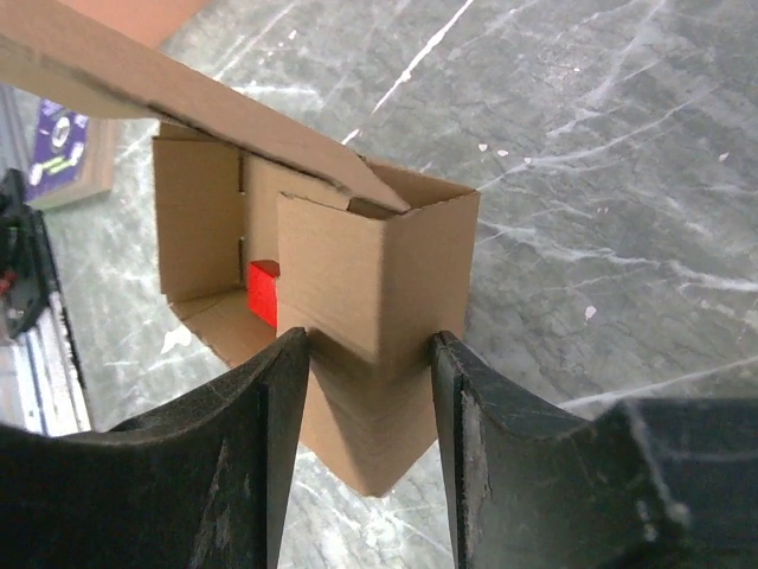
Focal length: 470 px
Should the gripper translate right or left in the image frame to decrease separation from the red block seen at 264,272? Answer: Left
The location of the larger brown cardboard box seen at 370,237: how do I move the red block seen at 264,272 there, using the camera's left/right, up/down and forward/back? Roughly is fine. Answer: Right by 62 mm, up by 6 mm, back by 133 mm
